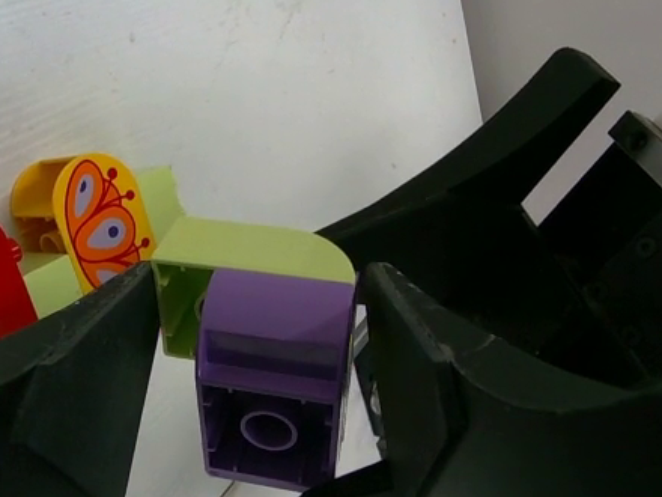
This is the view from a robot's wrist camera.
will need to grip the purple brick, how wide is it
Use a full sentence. The width of the purple brick is 32 millimeters.
